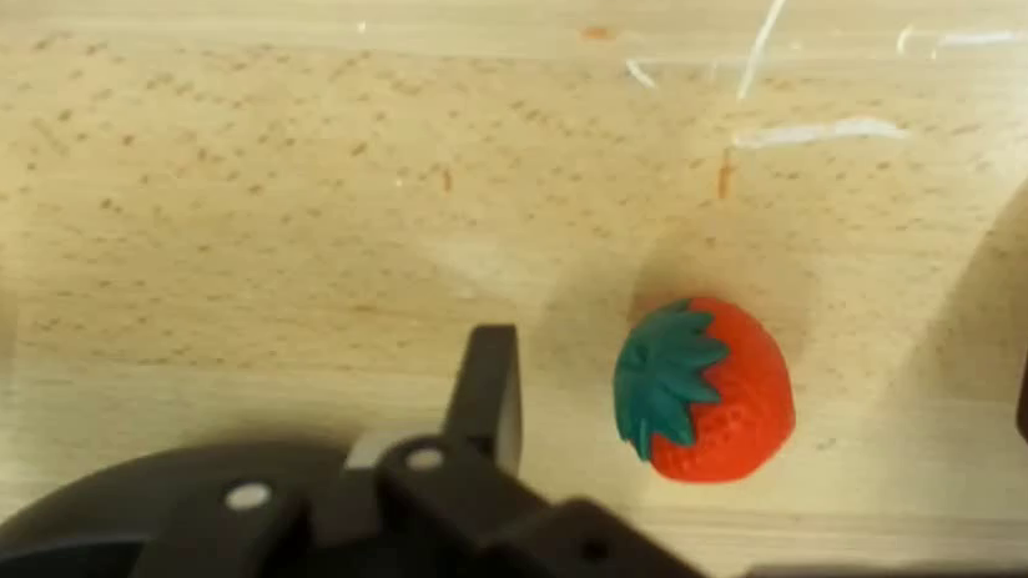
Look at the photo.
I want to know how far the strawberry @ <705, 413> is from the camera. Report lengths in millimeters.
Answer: 203 mm.
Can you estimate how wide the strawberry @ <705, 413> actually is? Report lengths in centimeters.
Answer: 4.1 cm.
